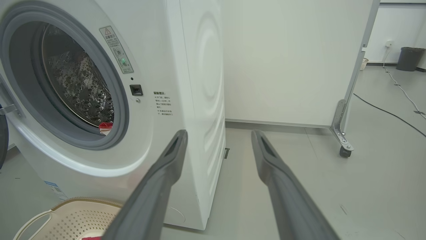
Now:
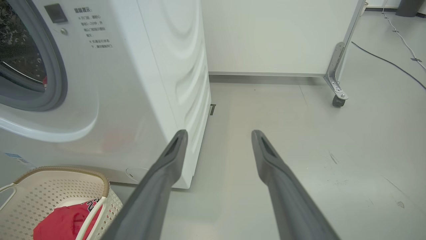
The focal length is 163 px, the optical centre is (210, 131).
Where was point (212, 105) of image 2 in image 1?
[226, 149]
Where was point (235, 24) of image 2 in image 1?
[250, 84]
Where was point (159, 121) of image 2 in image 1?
[192, 165]
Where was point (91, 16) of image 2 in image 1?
[163, 97]
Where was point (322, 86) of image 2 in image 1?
[328, 137]
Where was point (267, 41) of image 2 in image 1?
[277, 97]
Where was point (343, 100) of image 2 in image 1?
[349, 151]
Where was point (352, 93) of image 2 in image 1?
[358, 144]
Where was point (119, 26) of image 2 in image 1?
[180, 103]
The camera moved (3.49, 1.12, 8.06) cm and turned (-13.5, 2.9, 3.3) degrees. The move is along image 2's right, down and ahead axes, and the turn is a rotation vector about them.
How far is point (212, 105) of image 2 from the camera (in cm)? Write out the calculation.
In image 1: (226, 149)
Lens distortion: small
Corrected for the turn = (226, 149) rotated by (13.5, -2.9, -3.3) degrees = (218, 110)
Disparity in x = 218 - 212 = 6 px, too small to triangulate
Depth by eye ~ 84.0 cm
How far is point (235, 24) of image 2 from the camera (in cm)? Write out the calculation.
In image 1: (250, 84)
Lens distortion: small
Corrected for the turn = (250, 84) rotated by (13.5, -2.9, -3.3) degrees = (241, 37)
Disparity in y = 37 - 24 = 13 px
Pixels from centre = 37 - 131 = -94 px
Depth = (focal length * move down - pixels from centre * move ahead) / disparity = (163 * 1.12 - (-94) * 8.06) / 13 = (182.56 - (-757.64)) / 13 = 940.2 / 13 = 72.3 cm
